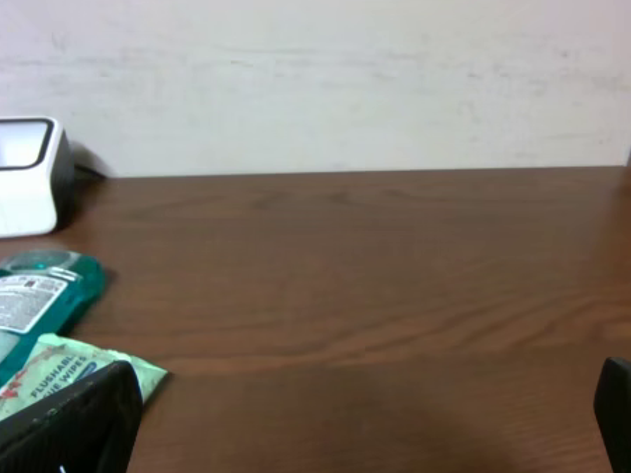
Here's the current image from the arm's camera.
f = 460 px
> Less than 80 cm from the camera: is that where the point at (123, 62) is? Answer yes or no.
yes
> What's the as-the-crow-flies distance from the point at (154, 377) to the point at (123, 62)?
about 37.3 cm
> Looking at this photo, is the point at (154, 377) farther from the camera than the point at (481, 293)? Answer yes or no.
no
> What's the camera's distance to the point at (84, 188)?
about 57.2 cm
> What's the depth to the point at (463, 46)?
about 53.3 cm
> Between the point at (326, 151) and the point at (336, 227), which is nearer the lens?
the point at (336, 227)
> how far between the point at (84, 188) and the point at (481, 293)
about 47.3 cm
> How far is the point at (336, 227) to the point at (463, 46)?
about 27.3 cm
